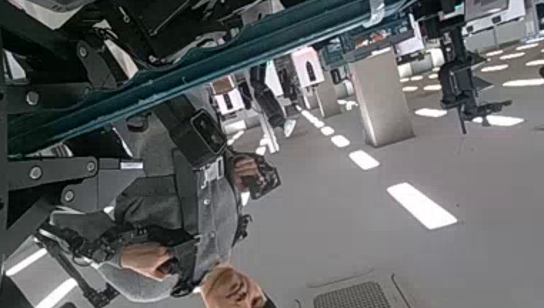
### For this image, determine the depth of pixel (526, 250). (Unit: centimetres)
The depth is 222 centimetres.

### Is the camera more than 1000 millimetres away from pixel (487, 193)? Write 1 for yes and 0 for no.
1

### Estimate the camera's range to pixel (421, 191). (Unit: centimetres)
Around 361 centimetres.

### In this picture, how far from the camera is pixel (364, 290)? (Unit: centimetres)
236 centimetres from the camera.

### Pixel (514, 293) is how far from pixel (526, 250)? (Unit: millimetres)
Around 477 millimetres.

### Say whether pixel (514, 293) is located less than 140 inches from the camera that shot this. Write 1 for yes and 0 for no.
1

